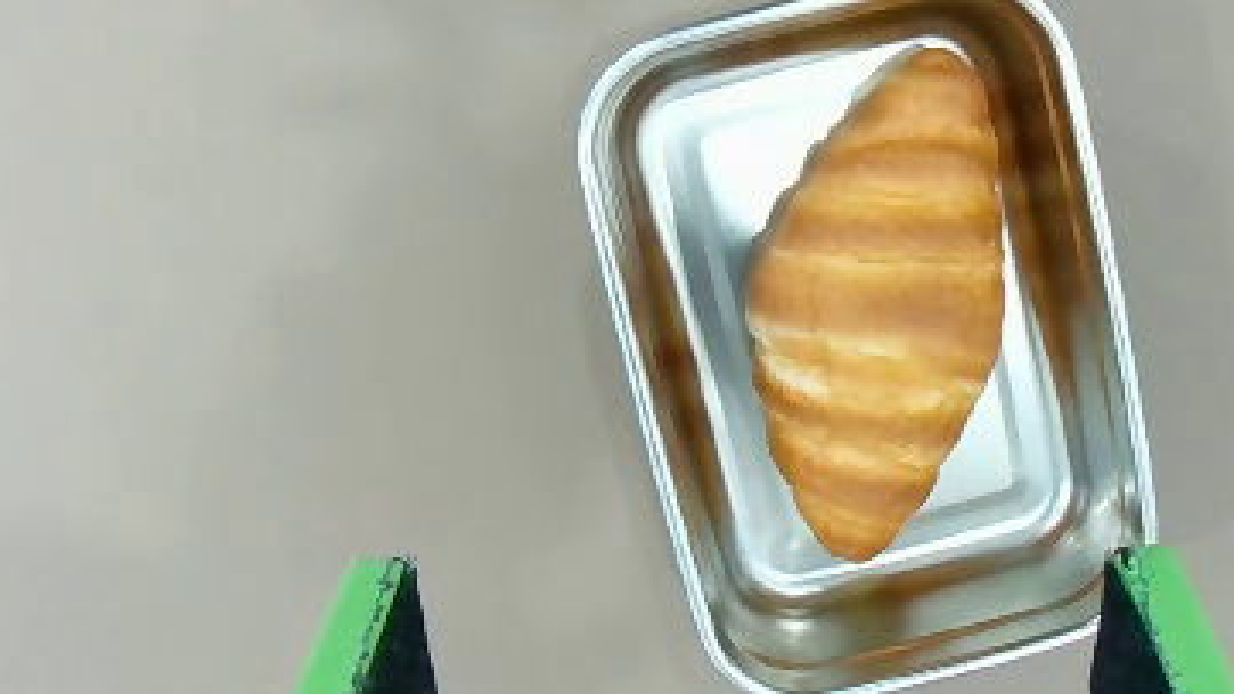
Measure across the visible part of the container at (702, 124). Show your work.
Real span ≈ 20.2 cm
Opposite edges: (800, 2), (954, 671)
Span in pixels = √((954 - 800)² + (671 - 2)²) = 686 px
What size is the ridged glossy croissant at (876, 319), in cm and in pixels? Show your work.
Real span ≈ 13.3 cm
Opposite edges: (876, 80), (876, 552)
Span in pixels = 552 - 80 = 472 px
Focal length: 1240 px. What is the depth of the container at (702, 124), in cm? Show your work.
Distance = focal length × real span / span in pixels = 1240 × 20.2 / 686 = 36.5 cm
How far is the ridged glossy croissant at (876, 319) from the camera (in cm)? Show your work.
Distance = focal length × real span / span in pixels = 1240 × 13.3 / 472 = 34.9 cm
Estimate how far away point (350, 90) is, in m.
0.354
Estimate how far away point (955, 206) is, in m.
0.325
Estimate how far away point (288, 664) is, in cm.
37.9
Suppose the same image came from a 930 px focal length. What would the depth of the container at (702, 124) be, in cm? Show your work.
Distance = focal length × real span / span in pixels = 930 × 20.2 / 686 = 27.4 cm
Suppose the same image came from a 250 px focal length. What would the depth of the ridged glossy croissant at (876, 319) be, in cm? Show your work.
Distance = focal length × real span / span in pixels = 250 × 13.3 / 472 = 7.0 cm
